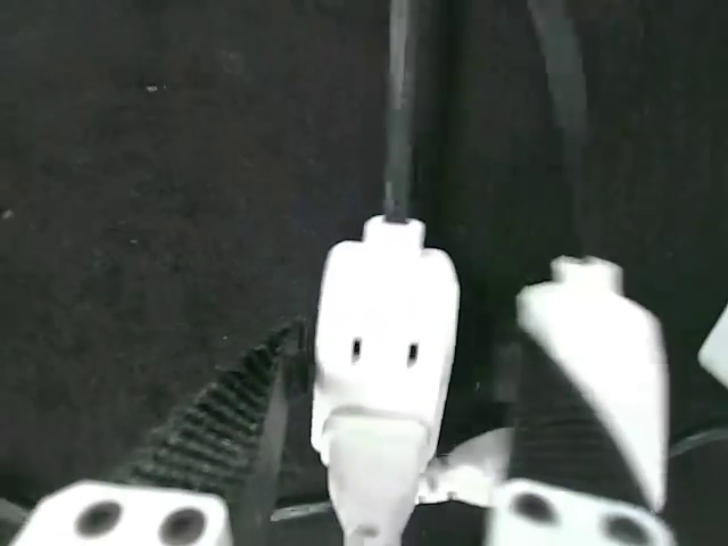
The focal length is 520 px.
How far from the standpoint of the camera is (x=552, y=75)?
112 mm

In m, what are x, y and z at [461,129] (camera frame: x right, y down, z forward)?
(0.023, -0.031, 0.115)

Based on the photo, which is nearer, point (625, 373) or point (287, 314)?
point (625, 373)

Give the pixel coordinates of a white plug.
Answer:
(371, 477)

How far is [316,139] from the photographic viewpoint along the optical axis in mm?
116

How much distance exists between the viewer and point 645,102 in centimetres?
11.2

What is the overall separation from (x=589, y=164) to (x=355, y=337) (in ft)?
0.21

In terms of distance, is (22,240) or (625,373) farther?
(22,240)

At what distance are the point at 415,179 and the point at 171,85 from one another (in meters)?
0.06

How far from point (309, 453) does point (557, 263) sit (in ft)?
0.26

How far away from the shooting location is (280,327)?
0.13 m

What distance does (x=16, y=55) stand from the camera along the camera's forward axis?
4.37 inches

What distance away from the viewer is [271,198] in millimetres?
117

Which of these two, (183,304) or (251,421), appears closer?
(251,421)

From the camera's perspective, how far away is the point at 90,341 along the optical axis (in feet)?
0.42

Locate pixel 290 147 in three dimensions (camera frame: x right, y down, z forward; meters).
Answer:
(-0.015, -0.027, 0.117)

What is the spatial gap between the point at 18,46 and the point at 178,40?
0.03 m

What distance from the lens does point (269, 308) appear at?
0.409 feet
